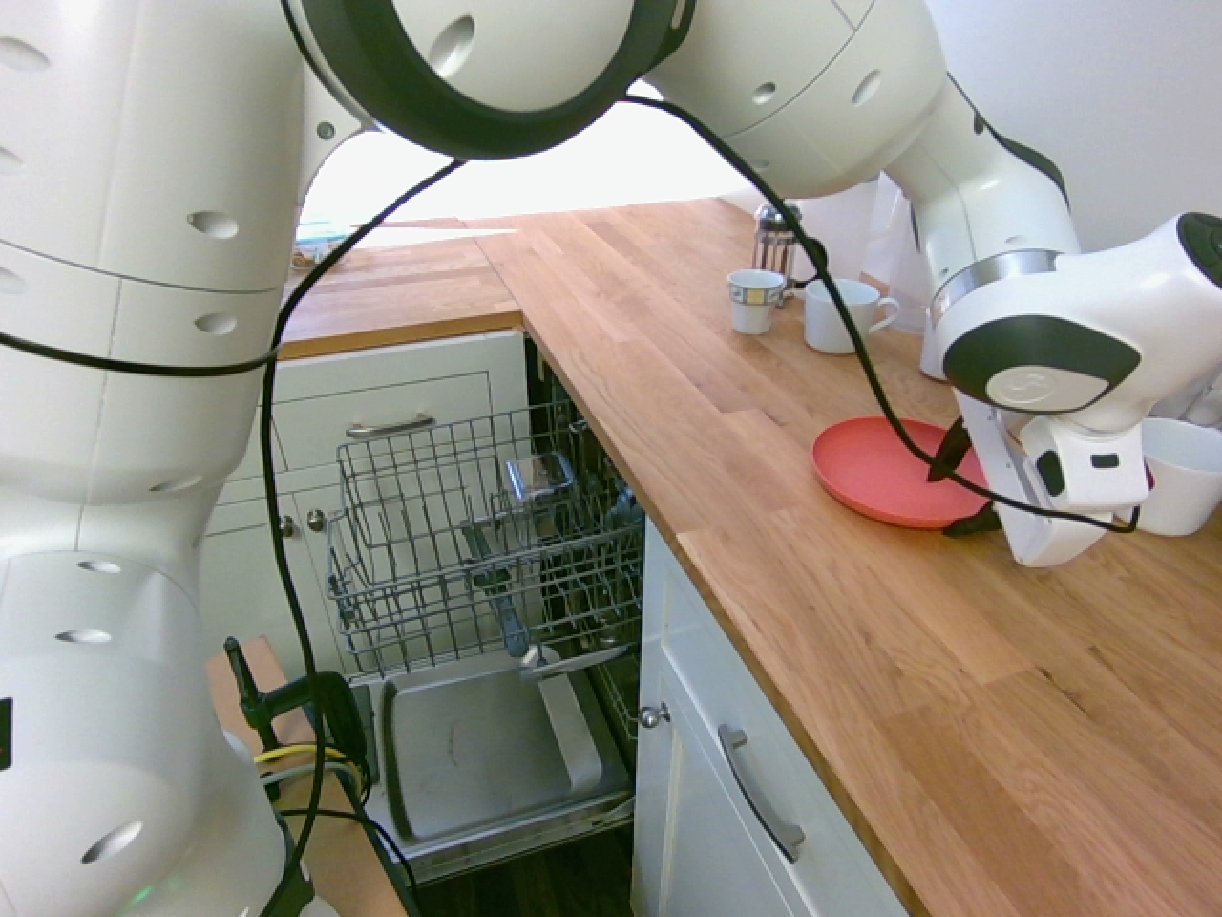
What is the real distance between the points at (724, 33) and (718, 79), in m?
0.020
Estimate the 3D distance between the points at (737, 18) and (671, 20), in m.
0.063
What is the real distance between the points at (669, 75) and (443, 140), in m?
0.130
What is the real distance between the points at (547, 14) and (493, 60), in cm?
1.8
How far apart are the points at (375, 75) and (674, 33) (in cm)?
10.3
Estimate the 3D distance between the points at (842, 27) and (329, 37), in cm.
19.1
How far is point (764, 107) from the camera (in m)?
0.306
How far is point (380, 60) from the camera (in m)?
0.196
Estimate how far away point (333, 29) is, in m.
0.202
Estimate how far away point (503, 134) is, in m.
0.215
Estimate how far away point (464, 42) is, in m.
0.193
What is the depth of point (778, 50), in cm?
28.6
